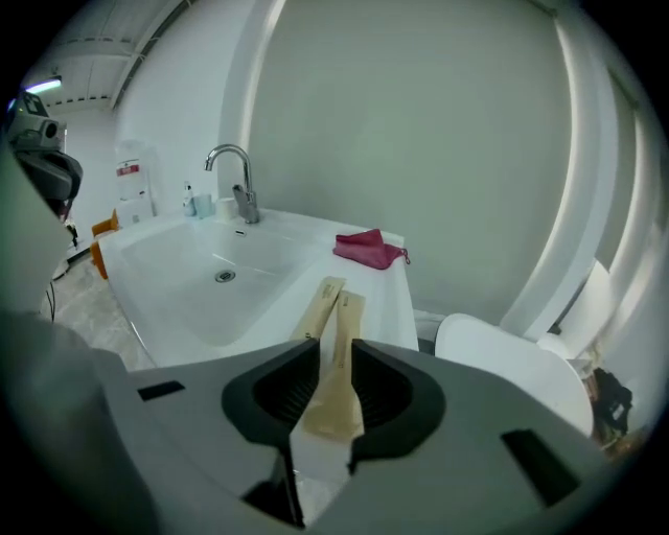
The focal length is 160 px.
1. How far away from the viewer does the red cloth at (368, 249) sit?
It's 423 millimeters away.
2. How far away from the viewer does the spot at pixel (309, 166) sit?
It's 590 millimeters away.
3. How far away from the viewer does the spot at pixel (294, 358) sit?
It's 77 millimeters away.
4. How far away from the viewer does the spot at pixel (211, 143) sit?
It's 478 millimeters away.
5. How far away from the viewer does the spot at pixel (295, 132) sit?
It's 537 millimeters away.
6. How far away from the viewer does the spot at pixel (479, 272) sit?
It's 580 millimeters away.
